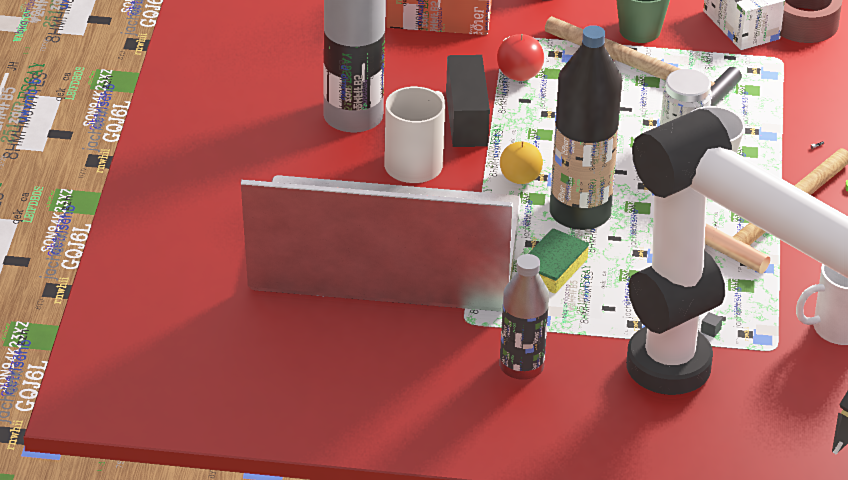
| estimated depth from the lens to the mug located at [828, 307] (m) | 4.0 |
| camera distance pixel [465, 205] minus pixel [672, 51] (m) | -0.6 |
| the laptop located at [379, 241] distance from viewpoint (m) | 3.9 |
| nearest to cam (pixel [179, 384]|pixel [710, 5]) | pixel [179, 384] |
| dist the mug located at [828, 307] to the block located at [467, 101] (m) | 0.6 |
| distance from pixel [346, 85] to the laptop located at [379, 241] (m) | 0.4 |
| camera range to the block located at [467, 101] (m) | 4.3 |
